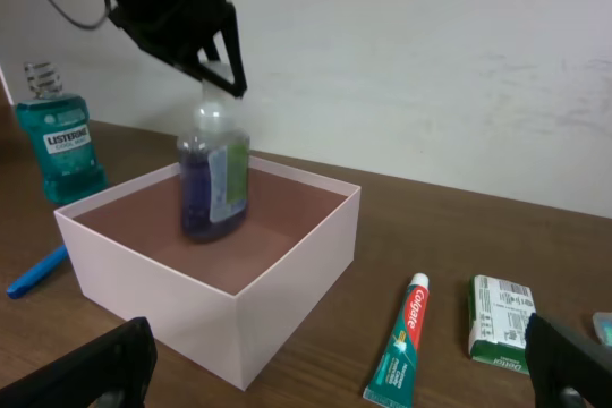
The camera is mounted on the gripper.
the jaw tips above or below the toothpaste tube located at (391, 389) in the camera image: above
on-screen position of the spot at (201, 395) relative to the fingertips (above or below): below
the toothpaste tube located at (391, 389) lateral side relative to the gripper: right
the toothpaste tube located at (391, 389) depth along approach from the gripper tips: 11.3 cm
